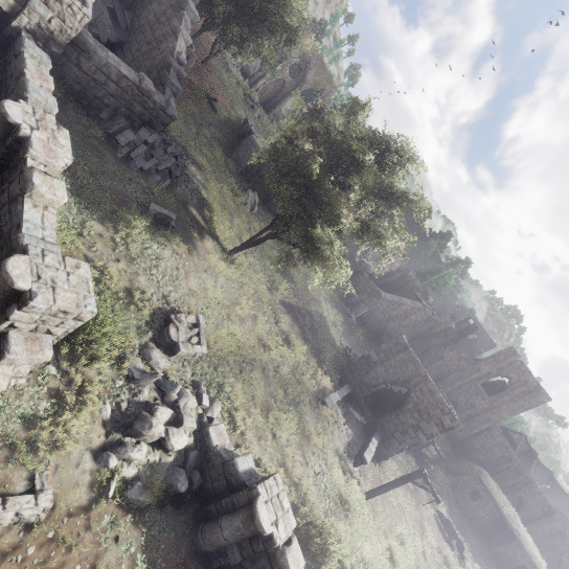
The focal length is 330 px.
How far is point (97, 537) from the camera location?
6.54 m

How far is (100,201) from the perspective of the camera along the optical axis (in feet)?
35.8

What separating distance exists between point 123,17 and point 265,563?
23.7 meters

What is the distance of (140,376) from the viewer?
8.80 meters

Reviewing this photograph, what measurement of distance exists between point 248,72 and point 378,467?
184 feet

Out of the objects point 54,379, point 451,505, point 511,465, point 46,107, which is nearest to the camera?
point 54,379

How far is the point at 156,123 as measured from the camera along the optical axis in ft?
47.3

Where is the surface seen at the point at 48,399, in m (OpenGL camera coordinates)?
(-4.94, -2.39, -6.88)

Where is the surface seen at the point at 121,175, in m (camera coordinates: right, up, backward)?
(-6.37, 4.28, -12.67)

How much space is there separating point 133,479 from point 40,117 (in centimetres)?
920

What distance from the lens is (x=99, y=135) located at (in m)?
12.4

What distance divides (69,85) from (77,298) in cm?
1015

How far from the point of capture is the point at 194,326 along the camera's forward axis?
11.5 m

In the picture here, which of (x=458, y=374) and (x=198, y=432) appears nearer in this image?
(x=198, y=432)

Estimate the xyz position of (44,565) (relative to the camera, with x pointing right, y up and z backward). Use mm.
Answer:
(-4081, -4754, -5681)

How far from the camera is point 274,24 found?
68.6 feet

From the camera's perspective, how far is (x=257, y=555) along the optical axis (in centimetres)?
819

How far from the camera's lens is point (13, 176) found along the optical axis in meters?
7.54

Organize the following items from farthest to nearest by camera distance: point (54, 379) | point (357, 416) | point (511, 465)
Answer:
point (511, 465)
point (357, 416)
point (54, 379)

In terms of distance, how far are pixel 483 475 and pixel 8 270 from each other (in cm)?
3737

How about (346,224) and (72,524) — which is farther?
(346,224)

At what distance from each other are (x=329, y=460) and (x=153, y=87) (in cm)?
1750

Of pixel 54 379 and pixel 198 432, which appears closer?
pixel 54 379
